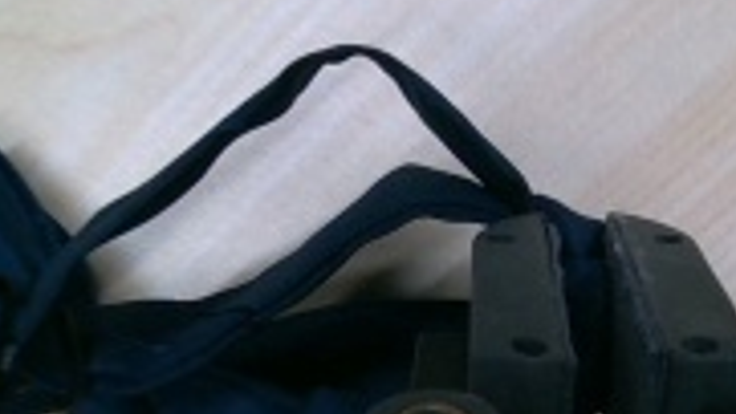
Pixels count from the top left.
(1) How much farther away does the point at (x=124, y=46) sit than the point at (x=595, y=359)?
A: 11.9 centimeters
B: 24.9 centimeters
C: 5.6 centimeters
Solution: C
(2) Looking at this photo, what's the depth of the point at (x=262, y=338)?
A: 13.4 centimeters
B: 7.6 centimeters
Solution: A
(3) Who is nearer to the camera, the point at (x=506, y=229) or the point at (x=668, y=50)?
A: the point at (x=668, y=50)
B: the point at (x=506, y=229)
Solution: B
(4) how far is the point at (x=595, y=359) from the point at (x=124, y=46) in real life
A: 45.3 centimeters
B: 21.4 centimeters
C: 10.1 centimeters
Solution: C
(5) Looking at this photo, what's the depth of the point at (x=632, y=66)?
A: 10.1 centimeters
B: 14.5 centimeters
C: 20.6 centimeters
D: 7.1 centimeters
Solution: B
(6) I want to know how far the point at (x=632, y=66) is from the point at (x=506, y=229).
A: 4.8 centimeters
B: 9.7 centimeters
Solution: A
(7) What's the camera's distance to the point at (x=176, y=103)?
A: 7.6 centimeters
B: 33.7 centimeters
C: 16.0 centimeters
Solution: C
